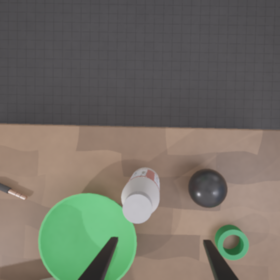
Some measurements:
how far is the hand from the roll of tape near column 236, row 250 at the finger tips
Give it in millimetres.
237 millimetres
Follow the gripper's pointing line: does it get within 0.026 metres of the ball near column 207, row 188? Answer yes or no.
no
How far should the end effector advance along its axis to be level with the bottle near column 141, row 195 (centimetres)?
5.7 centimetres
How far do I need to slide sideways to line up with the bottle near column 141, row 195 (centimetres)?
2.0 centimetres left
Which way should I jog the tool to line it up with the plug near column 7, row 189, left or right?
left
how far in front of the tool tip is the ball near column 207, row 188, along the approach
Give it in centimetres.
13.2 centimetres
